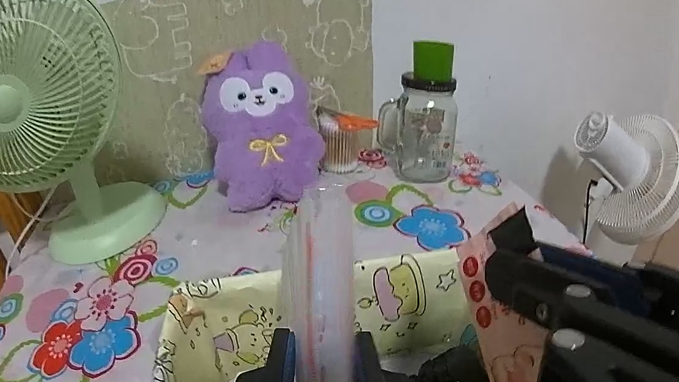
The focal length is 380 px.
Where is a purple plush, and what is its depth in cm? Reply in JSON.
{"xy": [257, 102], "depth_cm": 41.6}
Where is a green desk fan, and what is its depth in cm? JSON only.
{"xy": [24, 80], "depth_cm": 21.9}
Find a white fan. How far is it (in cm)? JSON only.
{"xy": [629, 154], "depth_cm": 50.4}
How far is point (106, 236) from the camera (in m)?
0.385
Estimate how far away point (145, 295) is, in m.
0.332
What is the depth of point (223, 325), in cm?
21.3
